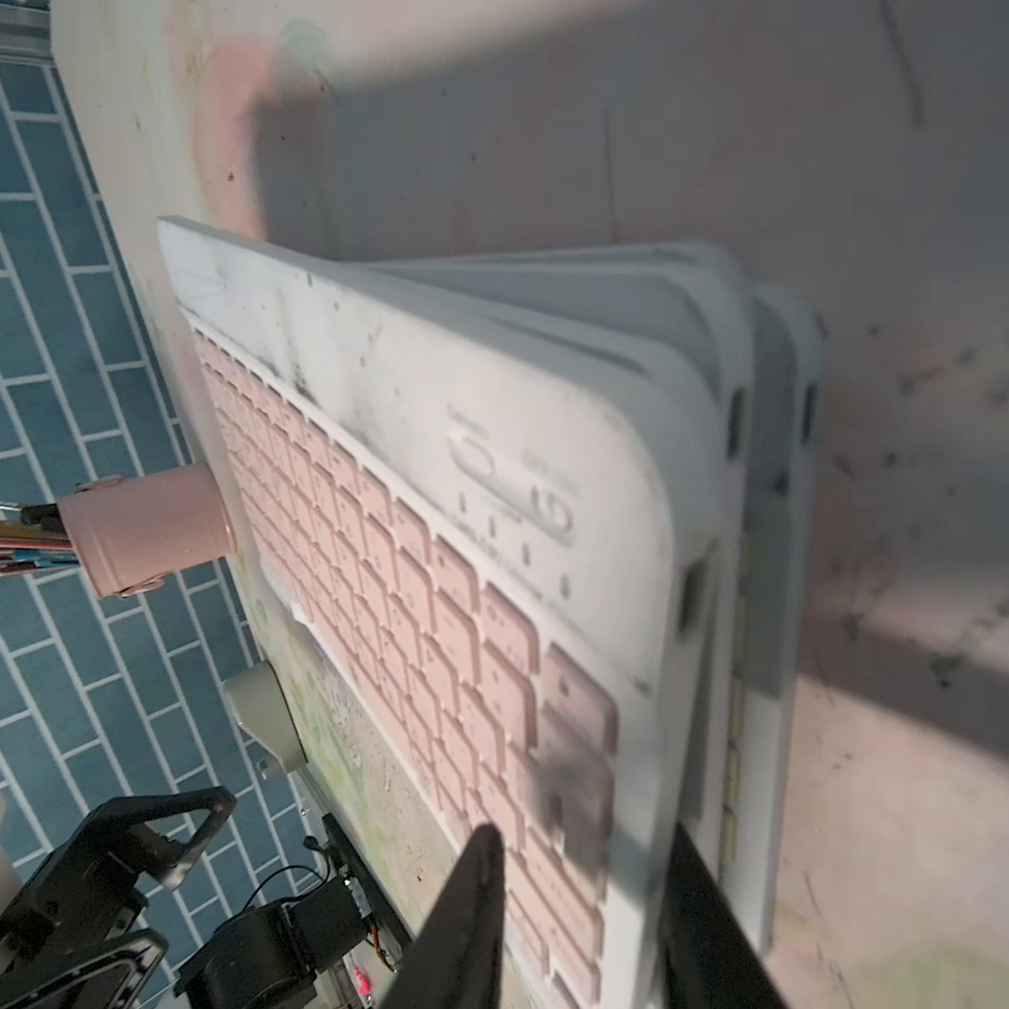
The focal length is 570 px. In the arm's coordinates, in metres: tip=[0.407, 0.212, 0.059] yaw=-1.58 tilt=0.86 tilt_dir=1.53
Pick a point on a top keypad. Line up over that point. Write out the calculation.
Top keypad: at (439, 544)
Going straight down, the gripper lands at: (565, 845)
Offset right in the picture ≈ -0.034 m
Offset up in the picture ≈ 0.039 m
Picture right, in the arm's axes = (cos(yaw), sin(yaw)) = (cos(-1.58), sin(-1.58)) = (-0.009, -1.000)
Picture up, in the arm's axes = (-sin(yaw), cos(yaw)) = (1.000, -0.009)
Move = offset right × picture right + offset up × picture up = -0.034 × (-0.009, -1.000) + 0.039 × (1.000, -0.009) = (0.039, 0.034) m
New position = tip + move = (0.407, 0.212) + (0.039, 0.034) = (0.446, 0.246) m
Distance to move = √(0.039² + 0.034²) = 0.052 m
Lined up to begin with (within 0.02 m)? 0.052 ≥ 0.02, so no
